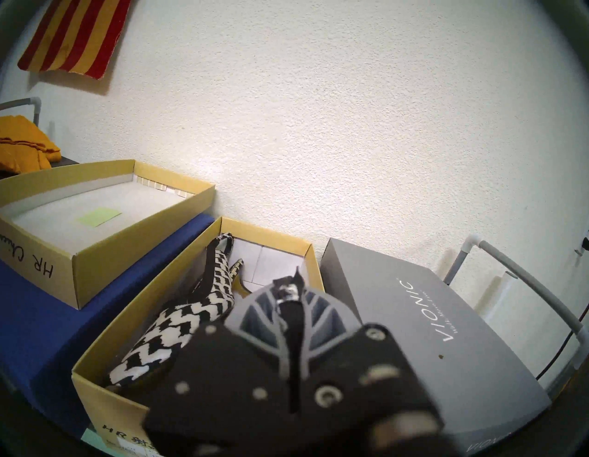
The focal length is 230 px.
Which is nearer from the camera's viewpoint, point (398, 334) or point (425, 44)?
point (398, 334)

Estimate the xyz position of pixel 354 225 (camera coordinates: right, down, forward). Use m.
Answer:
(0.104, -0.006, 0.389)

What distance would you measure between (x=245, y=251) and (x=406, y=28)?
42.3 centimetres

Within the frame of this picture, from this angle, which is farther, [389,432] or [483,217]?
[483,217]

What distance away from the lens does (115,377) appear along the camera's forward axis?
9.9cm

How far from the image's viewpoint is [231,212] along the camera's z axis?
0.39 meters

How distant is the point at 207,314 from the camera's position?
164 mm

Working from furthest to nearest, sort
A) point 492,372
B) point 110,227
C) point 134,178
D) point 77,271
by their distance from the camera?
1. point 134,178
2. point 110,227
3. point 492,372
4. point 77,271

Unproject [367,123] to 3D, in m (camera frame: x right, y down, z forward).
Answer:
(0.112, -0.161, 0.331)

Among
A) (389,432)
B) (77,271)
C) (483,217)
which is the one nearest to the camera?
(389,432)

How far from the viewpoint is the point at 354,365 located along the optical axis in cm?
6.1

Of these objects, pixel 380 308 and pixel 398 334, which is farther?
pixel 380 308

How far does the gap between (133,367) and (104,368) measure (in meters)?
0.02

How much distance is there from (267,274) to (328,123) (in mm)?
251

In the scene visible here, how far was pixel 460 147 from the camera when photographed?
33.6 centimetres

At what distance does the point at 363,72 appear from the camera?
306 mm

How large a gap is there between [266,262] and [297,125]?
21.7cm

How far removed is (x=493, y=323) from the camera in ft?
1.52

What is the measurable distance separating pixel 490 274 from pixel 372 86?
0.44 meters

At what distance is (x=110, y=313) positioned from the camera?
0.13 meters

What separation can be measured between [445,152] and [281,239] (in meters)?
0.30

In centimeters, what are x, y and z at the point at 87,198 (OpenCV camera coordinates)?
(-25.2, -3.5, 23.4)

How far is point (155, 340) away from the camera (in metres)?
0.13
